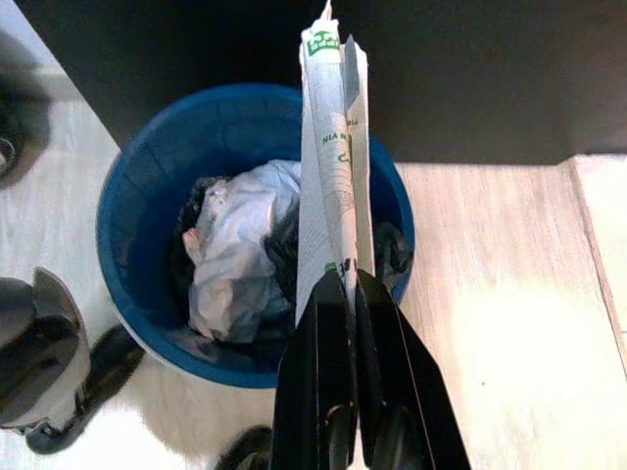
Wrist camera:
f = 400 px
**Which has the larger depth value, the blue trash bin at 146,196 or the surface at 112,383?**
The surface at 112,383

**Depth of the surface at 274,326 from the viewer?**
49.5 cm

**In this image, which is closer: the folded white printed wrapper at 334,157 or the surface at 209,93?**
The folded white printed wrapper at 334,157

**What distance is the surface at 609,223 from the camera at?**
78.4 cm

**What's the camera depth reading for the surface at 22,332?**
28.3 cm

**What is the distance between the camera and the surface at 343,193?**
12.0 cm

